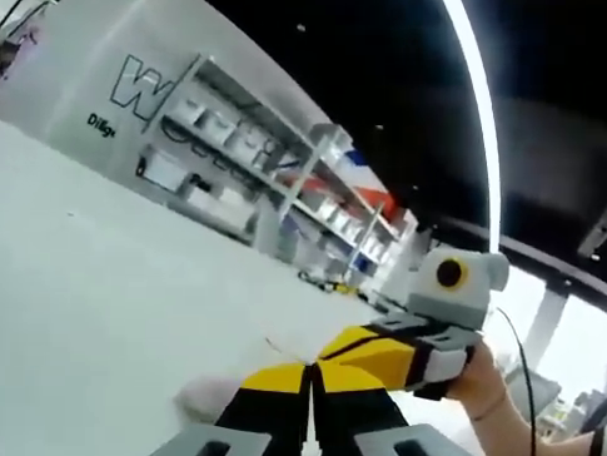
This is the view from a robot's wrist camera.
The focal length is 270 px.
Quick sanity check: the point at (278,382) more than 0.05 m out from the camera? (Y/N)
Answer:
Y
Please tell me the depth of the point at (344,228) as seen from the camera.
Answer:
3.57 m
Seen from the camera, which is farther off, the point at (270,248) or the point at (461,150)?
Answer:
the point at (461,150)
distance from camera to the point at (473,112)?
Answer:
2.24 m
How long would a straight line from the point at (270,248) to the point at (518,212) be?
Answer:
3.74 m
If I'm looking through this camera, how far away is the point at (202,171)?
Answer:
2.77 m
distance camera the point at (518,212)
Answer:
3.11 m
